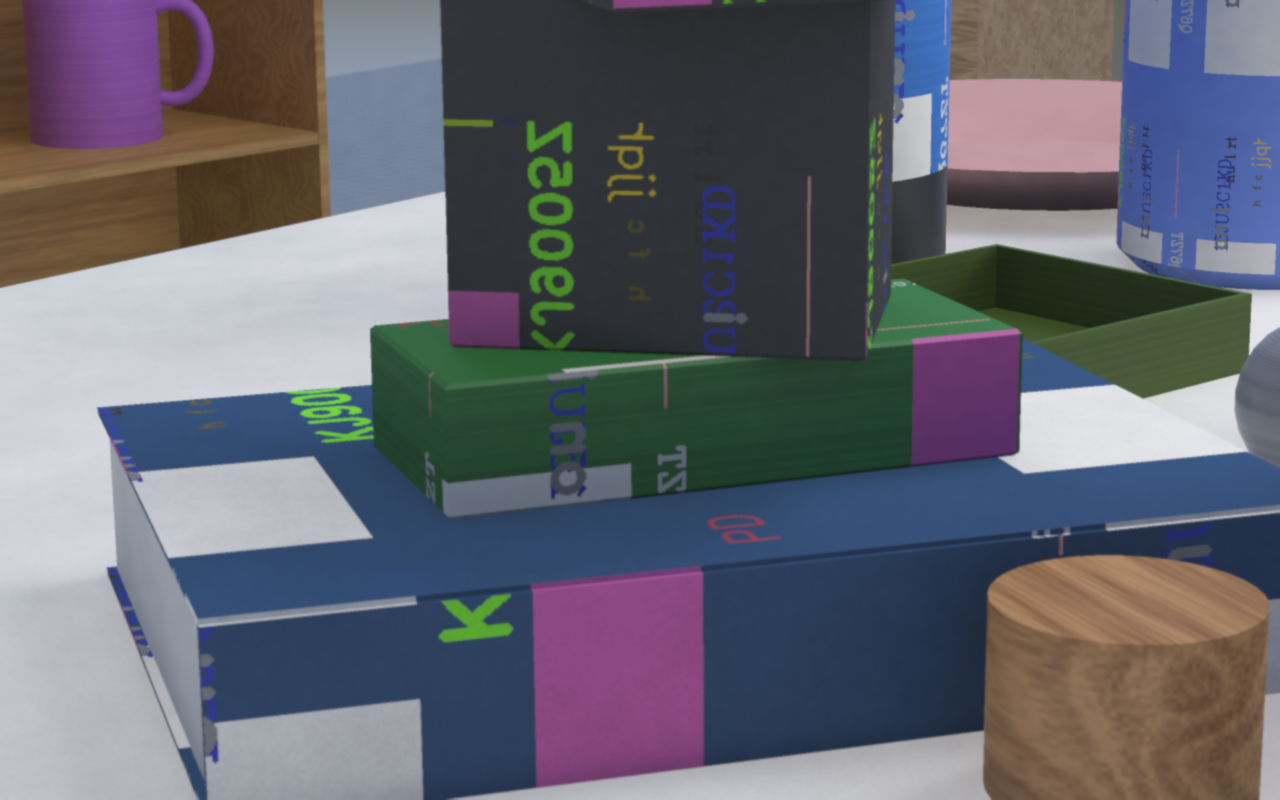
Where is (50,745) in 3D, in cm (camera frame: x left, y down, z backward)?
(10.1, 5.9, -46.6)

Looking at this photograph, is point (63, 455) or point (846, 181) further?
point (63, 455)

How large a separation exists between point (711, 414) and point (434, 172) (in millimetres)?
4752

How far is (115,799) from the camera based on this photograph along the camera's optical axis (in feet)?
1.452

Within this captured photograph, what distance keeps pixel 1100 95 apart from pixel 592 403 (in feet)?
2.118

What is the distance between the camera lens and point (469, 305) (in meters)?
0.488

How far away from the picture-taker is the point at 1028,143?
104.8cm

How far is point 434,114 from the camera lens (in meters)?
5.914

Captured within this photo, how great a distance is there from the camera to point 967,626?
46.3cm

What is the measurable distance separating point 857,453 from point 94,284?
0.395 m

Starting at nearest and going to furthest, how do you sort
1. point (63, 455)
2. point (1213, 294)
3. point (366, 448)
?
point (366, 448)
point (63, 455)
point (1213, 294)

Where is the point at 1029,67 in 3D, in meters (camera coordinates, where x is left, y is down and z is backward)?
(-0.476, -0.406, -3.331)

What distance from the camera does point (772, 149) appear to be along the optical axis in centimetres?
47.2

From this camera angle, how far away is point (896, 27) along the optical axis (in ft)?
2.470

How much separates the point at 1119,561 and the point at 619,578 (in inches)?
3.32

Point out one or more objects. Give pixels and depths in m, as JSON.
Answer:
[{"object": "box", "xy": [689, 412], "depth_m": 0.482}]

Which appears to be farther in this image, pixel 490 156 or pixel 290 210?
pixel 290 210

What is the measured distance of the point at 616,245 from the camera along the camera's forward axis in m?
0.481
